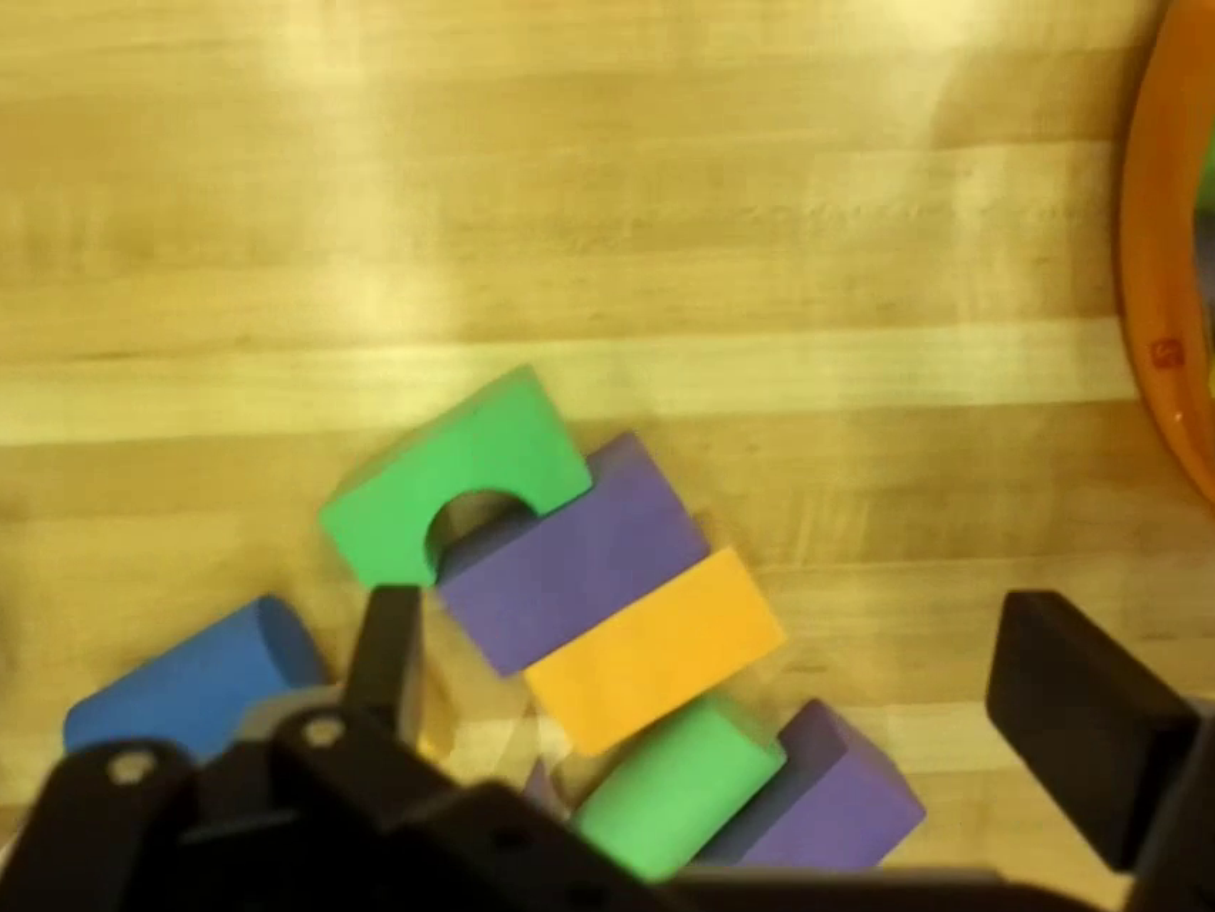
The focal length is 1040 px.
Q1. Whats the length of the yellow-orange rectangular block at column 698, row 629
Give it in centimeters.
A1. 7 centimetres

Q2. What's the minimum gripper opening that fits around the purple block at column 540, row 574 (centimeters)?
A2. 4 centimetres

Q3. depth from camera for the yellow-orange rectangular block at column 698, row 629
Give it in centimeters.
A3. 32 centimetres

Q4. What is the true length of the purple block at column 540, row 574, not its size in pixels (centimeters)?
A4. 8 centimetres

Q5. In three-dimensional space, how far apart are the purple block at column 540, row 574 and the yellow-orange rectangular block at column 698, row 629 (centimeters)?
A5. 5 centimetres

